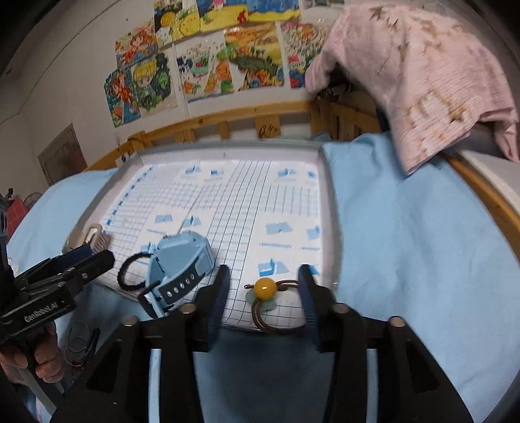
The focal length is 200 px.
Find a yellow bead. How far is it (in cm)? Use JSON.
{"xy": [264, 287], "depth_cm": 14.4}
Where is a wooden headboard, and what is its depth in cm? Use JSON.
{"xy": [344, 122], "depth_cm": 69.9}
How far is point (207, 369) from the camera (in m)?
0.11
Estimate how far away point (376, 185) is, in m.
0.20
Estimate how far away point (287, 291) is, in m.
0.16
